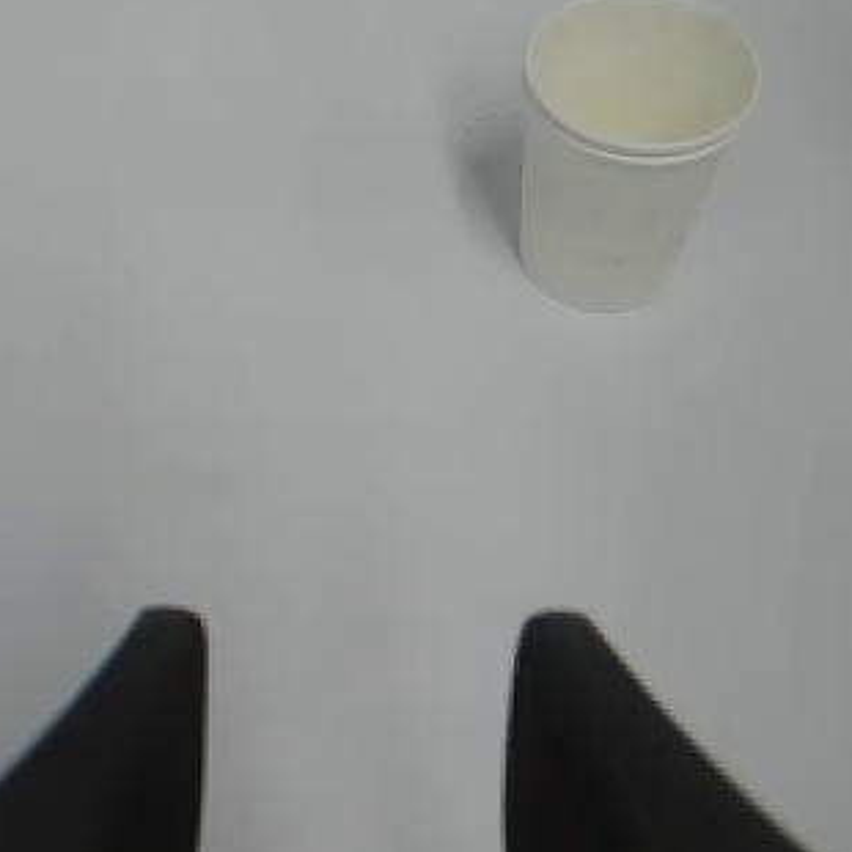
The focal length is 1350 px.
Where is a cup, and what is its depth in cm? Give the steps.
Pixel: (639, 75)
Opposite edges: (525, 149), (720, 156)
Size in the image = √((720 - 525)² + (156 - 149)²) = 195 px
Real size ≈ 5.8 cm
Depth = focal length × real size / size in the image = 1350 × 5.8 / 195 = 40.2 cm
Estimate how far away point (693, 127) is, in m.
0.439
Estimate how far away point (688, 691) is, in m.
0.365
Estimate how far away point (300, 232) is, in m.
0.472
